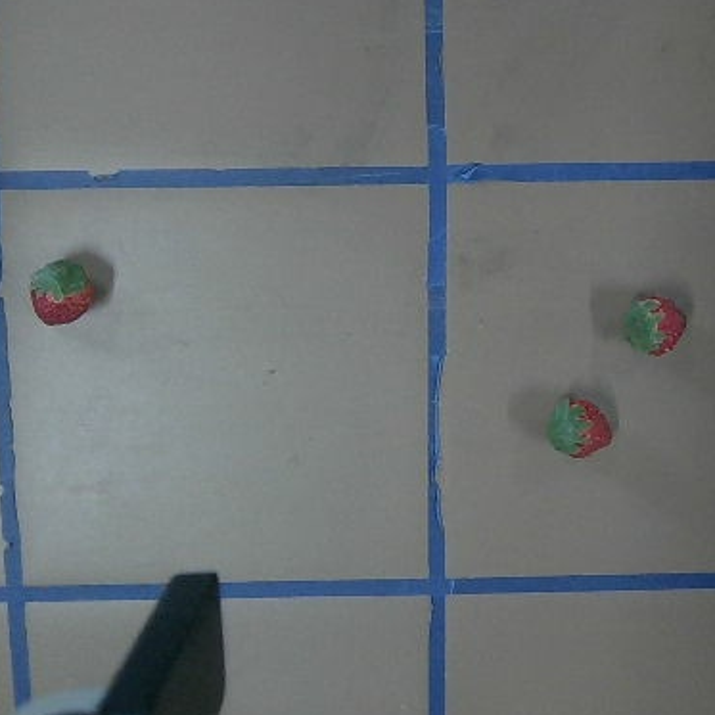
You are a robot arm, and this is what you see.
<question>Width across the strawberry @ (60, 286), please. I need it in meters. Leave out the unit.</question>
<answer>0.031</answer>
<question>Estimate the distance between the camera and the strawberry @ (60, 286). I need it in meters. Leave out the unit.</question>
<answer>0.463</answer>
